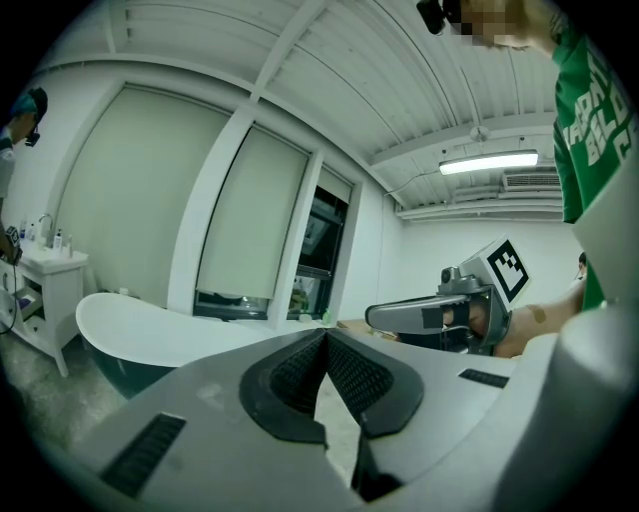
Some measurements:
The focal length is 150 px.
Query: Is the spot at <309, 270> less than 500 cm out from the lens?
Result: yes
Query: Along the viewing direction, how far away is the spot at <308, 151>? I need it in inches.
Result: about 66.9 in
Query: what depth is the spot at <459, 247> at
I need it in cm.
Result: about 198.6 cm
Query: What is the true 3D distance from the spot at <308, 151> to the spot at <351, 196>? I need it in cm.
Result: about 92.4 cm
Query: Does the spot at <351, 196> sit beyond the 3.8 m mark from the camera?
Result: no
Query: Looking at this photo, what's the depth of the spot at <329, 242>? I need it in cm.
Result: about 215.1 cm
